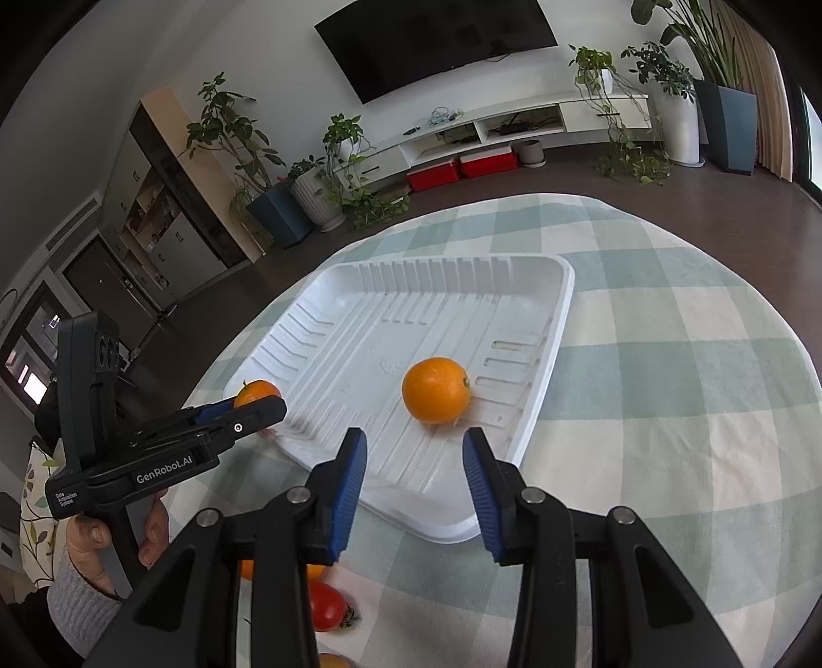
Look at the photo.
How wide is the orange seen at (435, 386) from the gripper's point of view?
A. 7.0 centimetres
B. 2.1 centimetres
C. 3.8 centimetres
C
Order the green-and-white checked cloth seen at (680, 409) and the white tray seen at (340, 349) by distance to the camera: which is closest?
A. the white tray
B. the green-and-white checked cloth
B
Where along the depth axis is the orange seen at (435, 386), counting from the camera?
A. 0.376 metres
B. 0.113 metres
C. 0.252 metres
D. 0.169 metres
D
